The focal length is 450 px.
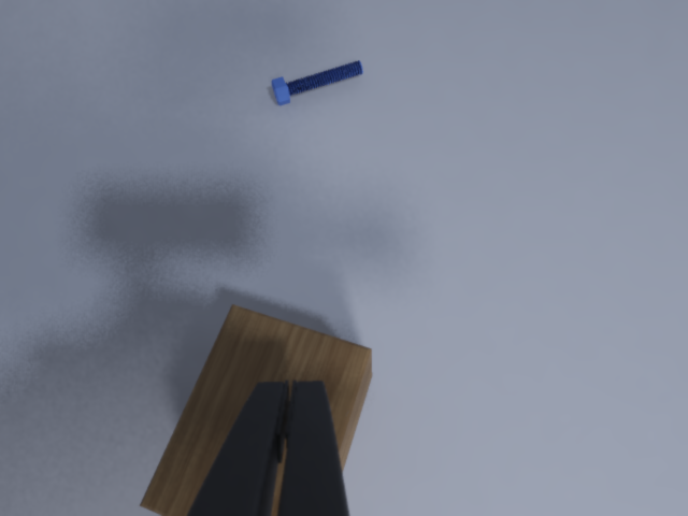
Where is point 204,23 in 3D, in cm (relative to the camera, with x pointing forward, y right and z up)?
(28.3, -8.8, 14.8)

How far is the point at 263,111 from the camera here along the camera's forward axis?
0.814 ft

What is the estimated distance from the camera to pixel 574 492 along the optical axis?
16.1cm

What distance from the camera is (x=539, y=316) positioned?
0.622ft

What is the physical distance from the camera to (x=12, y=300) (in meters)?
0.208

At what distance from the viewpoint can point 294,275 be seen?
8.05 inches

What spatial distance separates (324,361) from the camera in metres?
0.138

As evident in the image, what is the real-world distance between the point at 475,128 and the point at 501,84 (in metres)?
0.035

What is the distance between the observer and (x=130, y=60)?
0.272m

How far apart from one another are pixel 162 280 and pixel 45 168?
10.2cm

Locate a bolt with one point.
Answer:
(313, 81)

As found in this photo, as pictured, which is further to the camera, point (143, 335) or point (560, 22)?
point (560, 22)

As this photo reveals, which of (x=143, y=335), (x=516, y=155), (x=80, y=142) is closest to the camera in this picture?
(x=143, y=335)

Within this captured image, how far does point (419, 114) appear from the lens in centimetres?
24.0

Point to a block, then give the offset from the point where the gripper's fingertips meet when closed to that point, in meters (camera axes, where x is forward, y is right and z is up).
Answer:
(231, 382), offset (0.035, -0.023, -0.007)

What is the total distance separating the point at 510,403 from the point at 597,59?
0.197 metres

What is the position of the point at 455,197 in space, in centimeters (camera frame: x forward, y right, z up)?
(21.7, 5.4, 2.9)

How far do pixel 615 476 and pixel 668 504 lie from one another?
0.018 m
